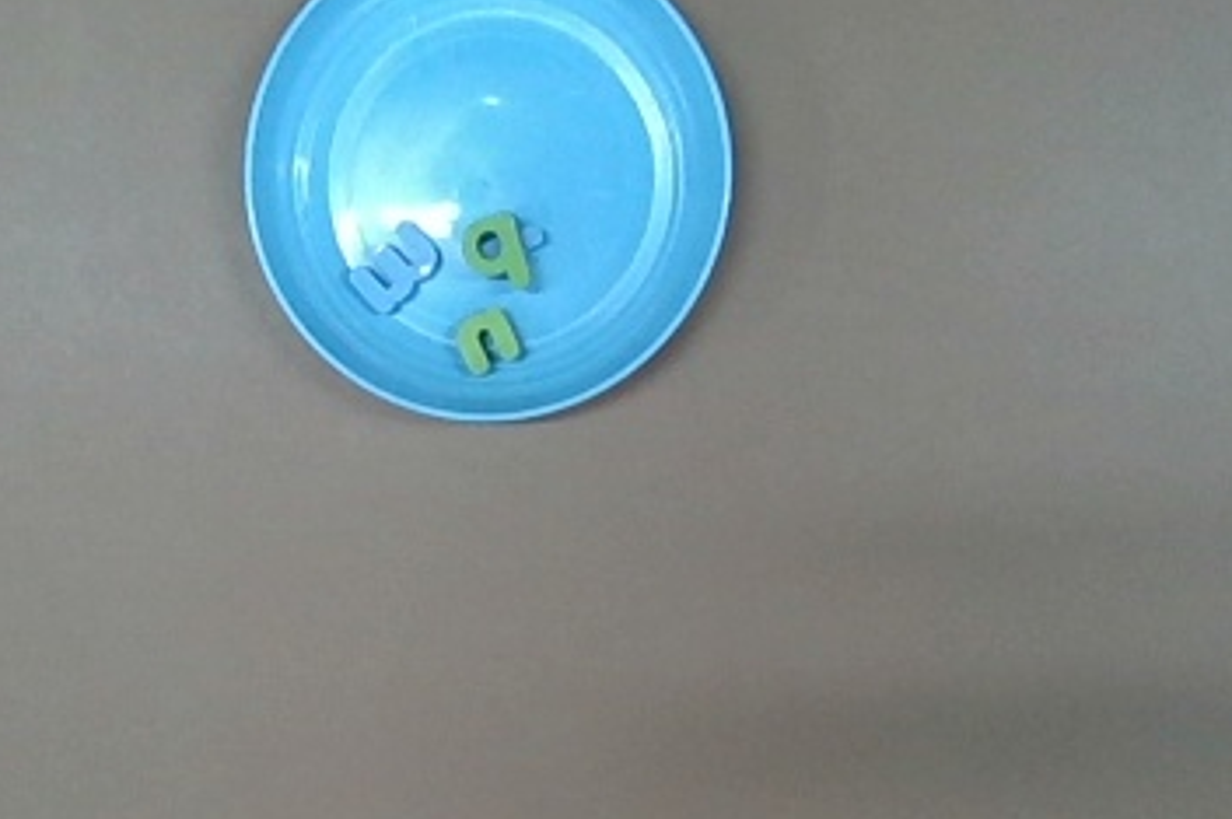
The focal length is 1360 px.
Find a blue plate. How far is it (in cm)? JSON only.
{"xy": [491, 89], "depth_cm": 56.5}
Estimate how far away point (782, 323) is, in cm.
57.8
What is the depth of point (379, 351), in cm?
57.9
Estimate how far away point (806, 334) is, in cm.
57.9
